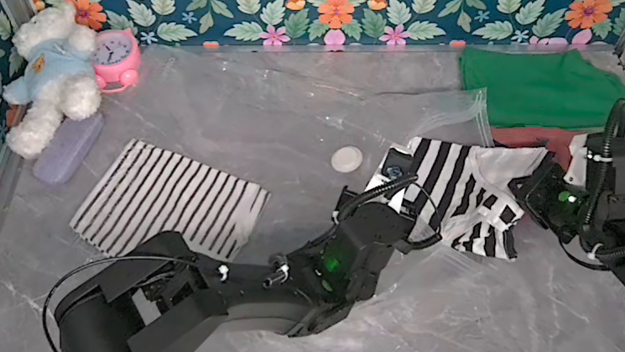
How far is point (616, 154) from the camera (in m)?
0.667
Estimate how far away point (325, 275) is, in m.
0.699
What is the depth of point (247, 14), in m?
1.190
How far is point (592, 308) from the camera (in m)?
0.898
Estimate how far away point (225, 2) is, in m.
1.184
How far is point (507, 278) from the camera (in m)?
0.924
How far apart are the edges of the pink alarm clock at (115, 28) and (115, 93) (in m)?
0.137
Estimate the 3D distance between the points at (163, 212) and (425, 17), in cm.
62.1
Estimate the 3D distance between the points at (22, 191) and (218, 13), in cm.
47.3
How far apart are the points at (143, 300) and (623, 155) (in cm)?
51.7
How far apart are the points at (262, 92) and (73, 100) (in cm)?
33.8
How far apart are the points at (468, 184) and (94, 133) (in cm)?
64.0
